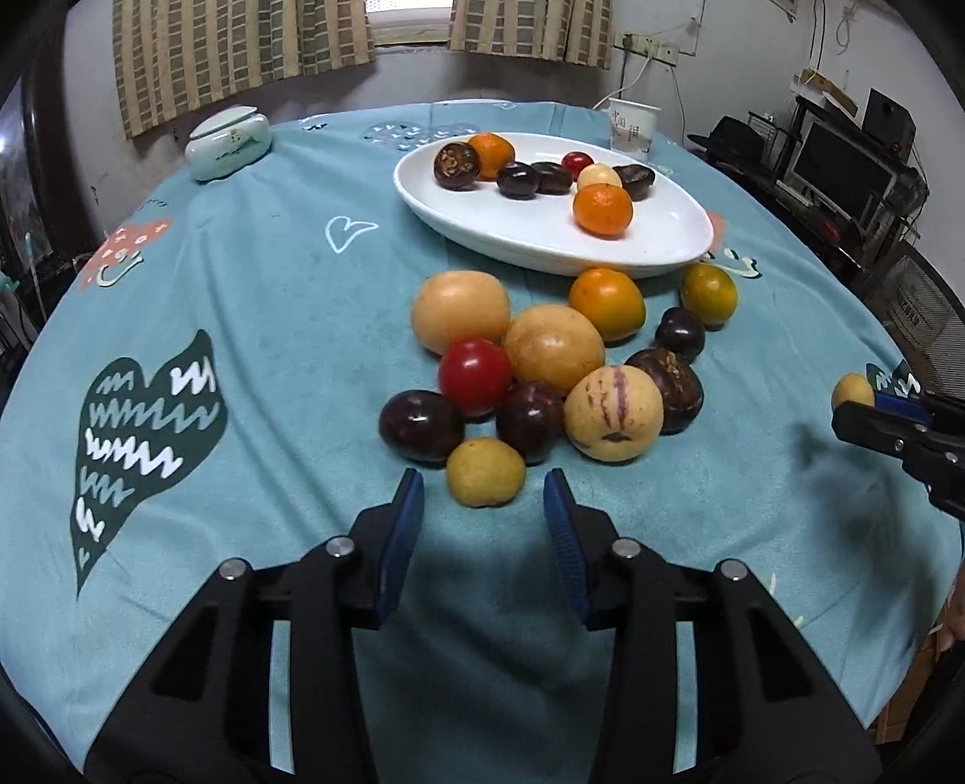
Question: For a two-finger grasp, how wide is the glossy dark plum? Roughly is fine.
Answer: 30 mm

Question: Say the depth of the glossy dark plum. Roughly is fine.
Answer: 130 mm

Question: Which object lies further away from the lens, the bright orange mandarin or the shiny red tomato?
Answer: the bright orange mandarin

